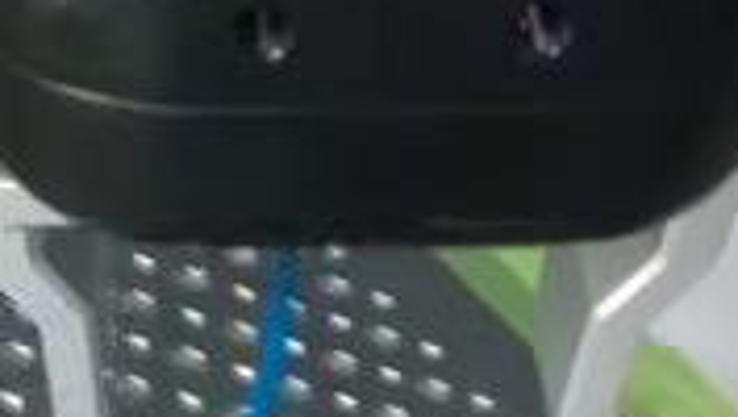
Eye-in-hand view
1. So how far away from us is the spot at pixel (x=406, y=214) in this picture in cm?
9.3 centimeters
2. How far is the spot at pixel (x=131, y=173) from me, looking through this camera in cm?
8.7 centimeters
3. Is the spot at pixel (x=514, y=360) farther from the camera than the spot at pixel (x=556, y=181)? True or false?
true
